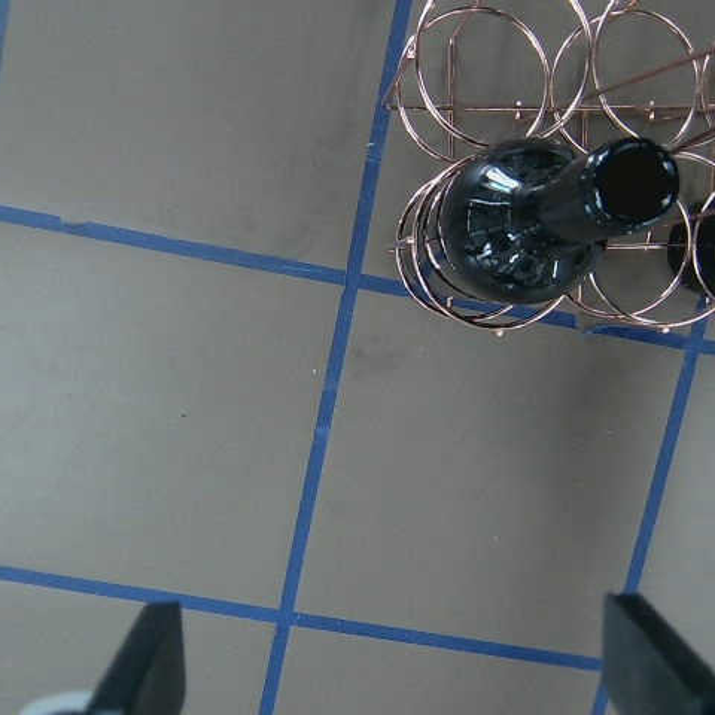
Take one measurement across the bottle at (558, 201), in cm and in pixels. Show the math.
Physical size: about 6.4 cm
Edge pixels: (558, 142), (558, 297)
Apparent size = 297 - 142 = 155 px
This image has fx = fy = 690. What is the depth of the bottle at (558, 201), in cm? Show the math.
Depth = focal length * physical size / apparent size = 690 * 6.4 / 155 = 28.5 cm
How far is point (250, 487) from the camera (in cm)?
46.6
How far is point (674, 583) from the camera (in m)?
0.489
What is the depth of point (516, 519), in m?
0.478
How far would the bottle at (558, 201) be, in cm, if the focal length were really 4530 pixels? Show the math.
Depth = focal length * physical size / apparent size = 4530 * 6.4 / 155 = 187.0 cm
